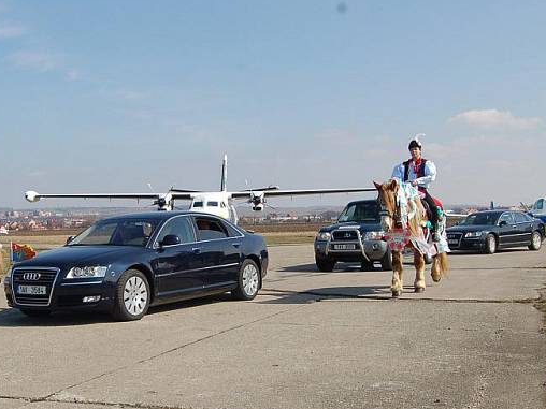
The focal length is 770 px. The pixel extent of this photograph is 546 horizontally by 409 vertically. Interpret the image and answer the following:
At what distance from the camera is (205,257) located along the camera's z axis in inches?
479

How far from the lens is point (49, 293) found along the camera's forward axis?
1023 cm

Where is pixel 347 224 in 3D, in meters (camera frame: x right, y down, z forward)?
(1.82, 0.50, 18.79)

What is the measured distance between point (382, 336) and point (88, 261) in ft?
13.4

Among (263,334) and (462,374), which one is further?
(263,334)

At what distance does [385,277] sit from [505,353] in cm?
941

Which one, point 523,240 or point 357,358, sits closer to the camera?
point 357,358

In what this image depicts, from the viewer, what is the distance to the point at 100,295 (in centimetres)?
1021

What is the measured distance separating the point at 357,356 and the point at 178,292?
4.40 metres

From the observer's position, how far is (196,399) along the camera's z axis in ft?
20.1

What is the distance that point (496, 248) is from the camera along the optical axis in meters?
27.2

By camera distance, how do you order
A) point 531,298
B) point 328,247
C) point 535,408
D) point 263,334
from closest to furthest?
1. point 535,408
2. point 263,334
3. point 531,298
4. point 328,247

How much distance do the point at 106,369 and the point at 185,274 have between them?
4.37 m

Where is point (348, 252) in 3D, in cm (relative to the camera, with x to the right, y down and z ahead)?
(181, 116, 1840)

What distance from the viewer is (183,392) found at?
6.38 meters

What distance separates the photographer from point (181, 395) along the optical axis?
627cm

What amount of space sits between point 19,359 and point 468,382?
449cm

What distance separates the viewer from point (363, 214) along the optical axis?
1939 cm

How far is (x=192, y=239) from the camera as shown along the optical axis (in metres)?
12.1

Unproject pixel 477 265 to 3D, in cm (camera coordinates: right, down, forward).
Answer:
(552, 166, 2086)

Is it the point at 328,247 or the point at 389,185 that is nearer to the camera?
the point at 389,185

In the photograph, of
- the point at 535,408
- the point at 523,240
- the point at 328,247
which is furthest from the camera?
the point at 523,240

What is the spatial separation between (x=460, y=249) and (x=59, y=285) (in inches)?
762
